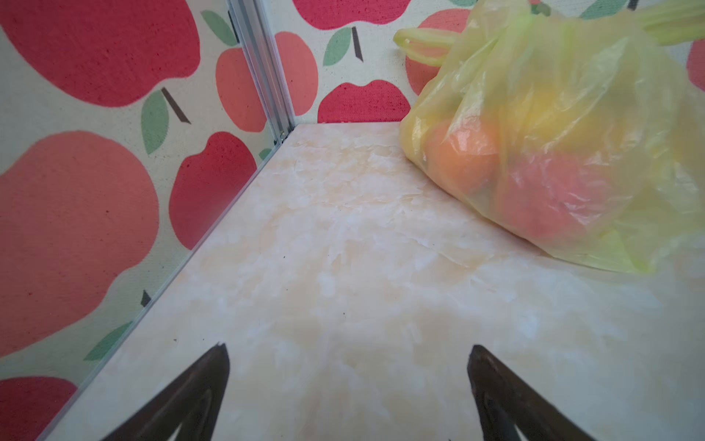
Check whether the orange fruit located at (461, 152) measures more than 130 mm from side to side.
Nope.
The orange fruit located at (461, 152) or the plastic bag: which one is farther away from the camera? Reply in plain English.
The orange fruit, by depth.
